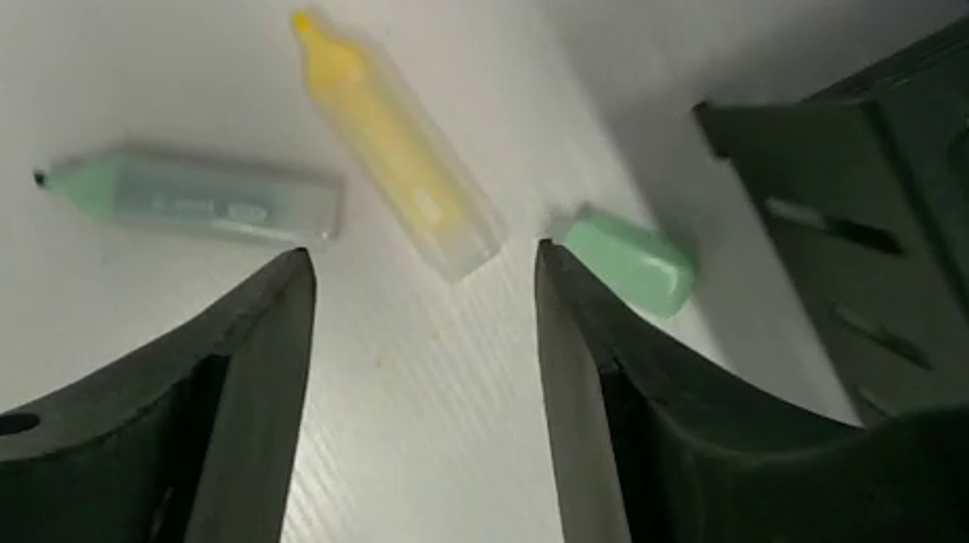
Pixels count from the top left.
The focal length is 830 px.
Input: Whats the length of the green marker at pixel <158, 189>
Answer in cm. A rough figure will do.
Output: 11
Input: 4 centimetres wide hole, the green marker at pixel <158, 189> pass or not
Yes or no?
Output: yes
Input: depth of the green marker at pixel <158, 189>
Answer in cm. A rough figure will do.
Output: 28
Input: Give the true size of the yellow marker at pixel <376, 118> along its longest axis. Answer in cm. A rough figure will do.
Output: 10
